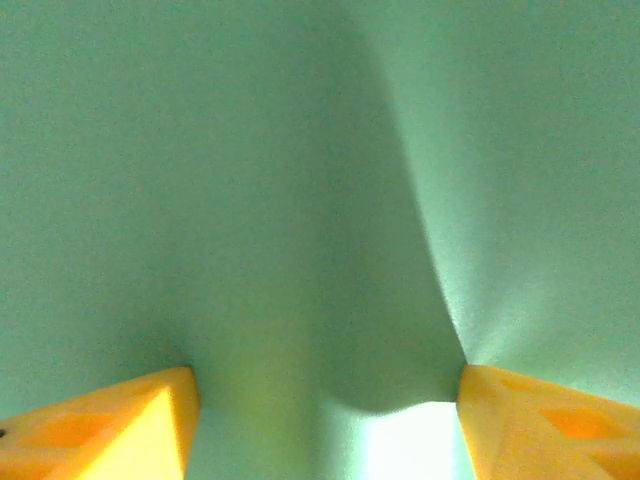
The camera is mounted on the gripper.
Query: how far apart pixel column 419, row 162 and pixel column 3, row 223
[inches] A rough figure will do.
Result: 3 in
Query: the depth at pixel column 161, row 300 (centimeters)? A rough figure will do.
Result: 8 cm
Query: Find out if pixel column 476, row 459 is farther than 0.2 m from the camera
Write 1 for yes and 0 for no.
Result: 0
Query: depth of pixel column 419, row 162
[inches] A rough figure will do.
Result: 3 in
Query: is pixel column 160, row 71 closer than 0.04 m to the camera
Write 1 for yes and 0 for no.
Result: 0
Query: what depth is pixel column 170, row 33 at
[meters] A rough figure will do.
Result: 0.06 m
